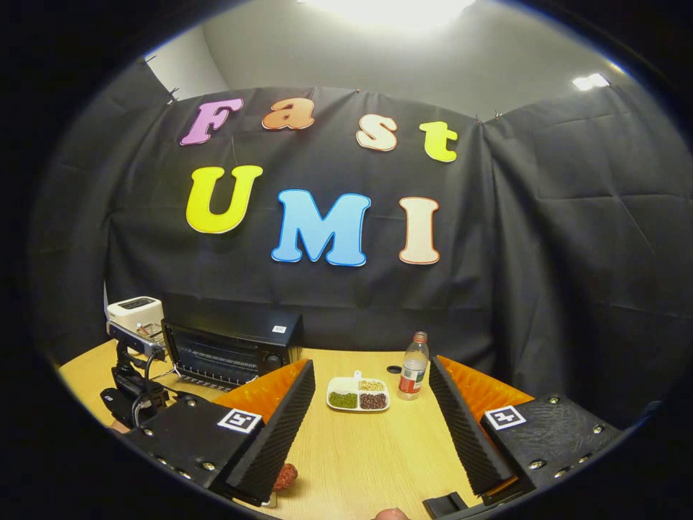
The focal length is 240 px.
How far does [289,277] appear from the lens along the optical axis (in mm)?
810

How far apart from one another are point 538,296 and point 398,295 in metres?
0.552

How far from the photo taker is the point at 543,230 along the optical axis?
63.0 cm

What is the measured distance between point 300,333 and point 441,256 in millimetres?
596

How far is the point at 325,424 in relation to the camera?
0.369 metres

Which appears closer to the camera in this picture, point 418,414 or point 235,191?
point 418,414

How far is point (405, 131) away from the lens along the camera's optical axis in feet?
2.846

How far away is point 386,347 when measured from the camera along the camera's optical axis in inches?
31.59

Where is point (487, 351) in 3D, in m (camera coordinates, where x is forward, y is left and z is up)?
(0.792, -0.598, -0.449)

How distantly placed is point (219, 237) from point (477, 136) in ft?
4.336

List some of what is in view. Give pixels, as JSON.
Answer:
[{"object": "food", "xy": [286, 475]}, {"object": "oven", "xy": [230, 351]}]

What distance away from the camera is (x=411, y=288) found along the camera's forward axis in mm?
826

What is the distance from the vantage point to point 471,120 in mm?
916

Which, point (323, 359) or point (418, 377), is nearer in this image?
point (418, 377)

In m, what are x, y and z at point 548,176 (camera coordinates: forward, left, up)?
(0.595, -0.784, 0.389)

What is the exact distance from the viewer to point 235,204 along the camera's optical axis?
801mm

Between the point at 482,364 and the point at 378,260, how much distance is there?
2.270ft
